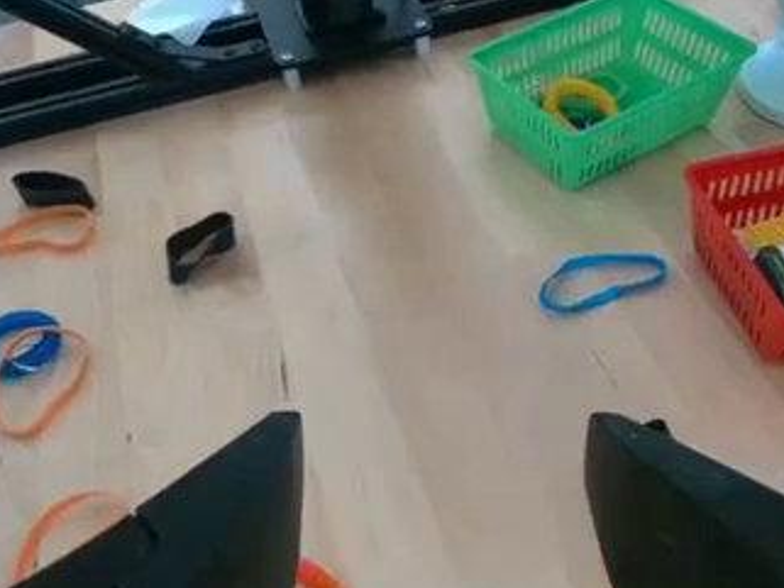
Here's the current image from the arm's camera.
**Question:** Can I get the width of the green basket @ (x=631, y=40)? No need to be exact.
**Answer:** It measures about 16 centimeters.

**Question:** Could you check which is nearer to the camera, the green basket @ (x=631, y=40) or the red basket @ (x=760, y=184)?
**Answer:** The red basket is nearer the lens.

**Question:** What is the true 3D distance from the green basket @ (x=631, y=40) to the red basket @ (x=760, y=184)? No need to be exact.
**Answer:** Estimated: 18 centimeters.

